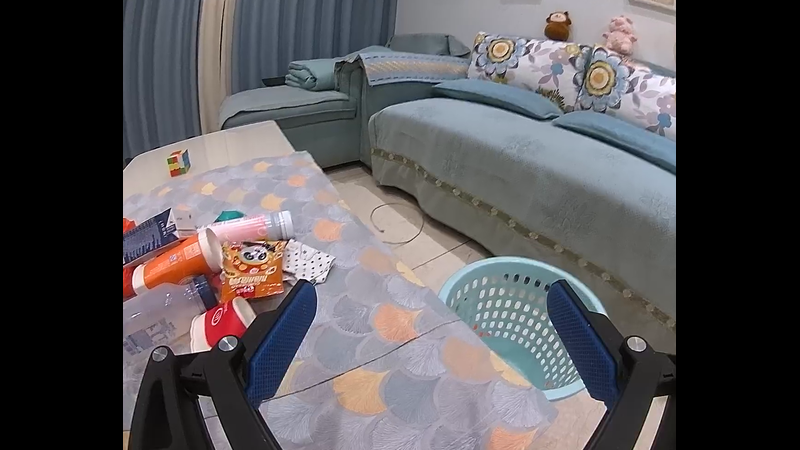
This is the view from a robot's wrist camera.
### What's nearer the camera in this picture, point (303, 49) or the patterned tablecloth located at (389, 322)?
The patterned tablecloth located at (389, 322).

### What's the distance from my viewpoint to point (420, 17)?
Approximately 197.8 centimetres.

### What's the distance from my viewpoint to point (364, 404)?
Approximately 20.4 centimetres.

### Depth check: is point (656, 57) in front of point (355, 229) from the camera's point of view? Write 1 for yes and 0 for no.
0

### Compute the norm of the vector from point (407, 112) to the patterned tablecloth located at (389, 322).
Approximately 101.6 centimetres.

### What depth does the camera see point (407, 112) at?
Approximately 112.2 centimetres.

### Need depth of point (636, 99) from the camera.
Approximately 75.5 centimetres.

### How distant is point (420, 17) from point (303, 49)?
Approximately 103.8 centimetres.

